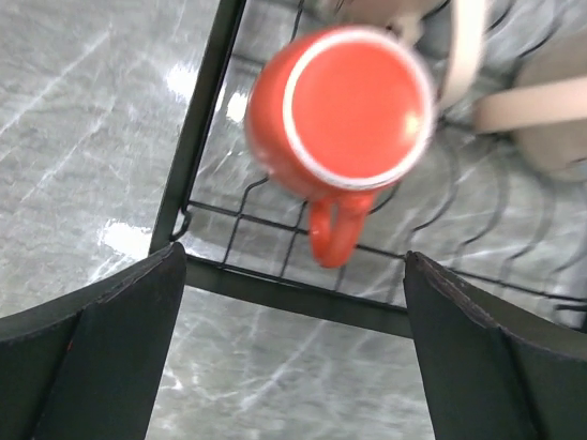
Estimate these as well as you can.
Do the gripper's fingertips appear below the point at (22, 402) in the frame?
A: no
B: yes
A
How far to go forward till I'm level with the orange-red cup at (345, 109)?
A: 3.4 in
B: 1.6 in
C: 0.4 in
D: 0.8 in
B
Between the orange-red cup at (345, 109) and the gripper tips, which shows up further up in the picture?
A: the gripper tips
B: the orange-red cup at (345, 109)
B
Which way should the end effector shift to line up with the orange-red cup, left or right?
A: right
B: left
A
